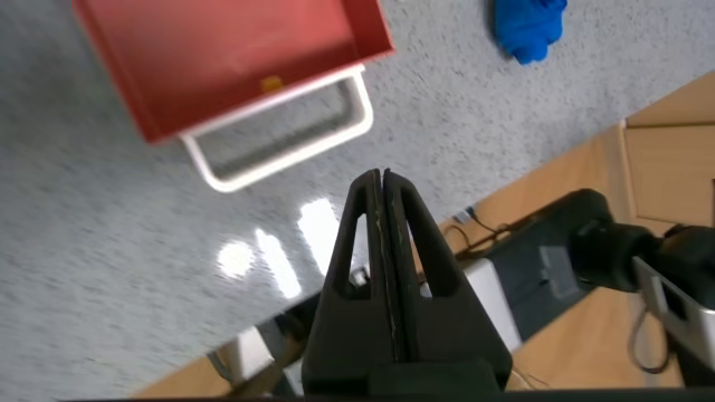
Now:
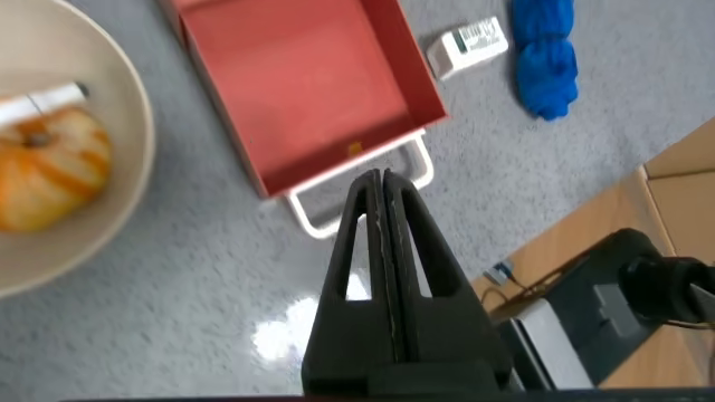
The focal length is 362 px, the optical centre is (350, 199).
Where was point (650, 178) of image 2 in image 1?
[628, 126]
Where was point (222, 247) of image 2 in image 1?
[107, 195]
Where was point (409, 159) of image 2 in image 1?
[349, 99]
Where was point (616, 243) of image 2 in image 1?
[572, 206]
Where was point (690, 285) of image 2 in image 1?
[633, 258]
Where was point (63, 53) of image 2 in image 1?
out of view
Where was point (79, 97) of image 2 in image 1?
out of view
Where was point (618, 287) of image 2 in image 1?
[564, 250]
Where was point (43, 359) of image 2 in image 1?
out of view
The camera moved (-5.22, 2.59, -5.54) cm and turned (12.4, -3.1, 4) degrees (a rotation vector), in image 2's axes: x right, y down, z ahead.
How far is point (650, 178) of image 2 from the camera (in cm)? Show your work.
Match in image 1: (628, 126)
Lens distortion: small
Without the rotation = (628, 126) rotated by (-12.4, 3.1, -4) degrees = (649, 184)
Disparity in y = 184 - 178 = 6 px, too small to triangulate
Depth by eye ≈ 154.7 cm
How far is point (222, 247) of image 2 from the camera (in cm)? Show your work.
Match in image 1: (107, 195)
Lens distortion: small
Without the rotation = (107, 195) rotated by (-12.4, 3.1, -4) degrees = (132, 290)
Disparity in x = 132 - 222 = -90 px
Pixels from centre = 132 - 350 = -218 px
Depth = (focal length * move right - pixels from centre * move ahead) / disparity = (362 * (-5.22) - (-218) * (-5.54)) / (-90) = (-1889.64 - 1207.72) / (-90) = -3097.36 / (-90) = 34.4 cm
